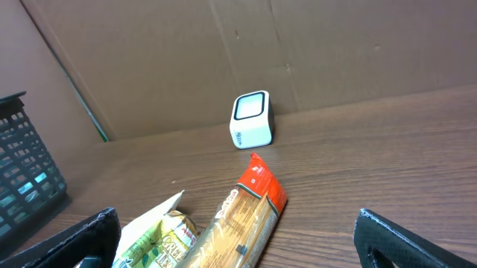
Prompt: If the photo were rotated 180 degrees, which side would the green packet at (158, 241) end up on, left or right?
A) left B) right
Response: B) right

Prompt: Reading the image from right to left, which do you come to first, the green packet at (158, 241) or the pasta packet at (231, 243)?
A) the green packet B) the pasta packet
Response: B) the pasta packet

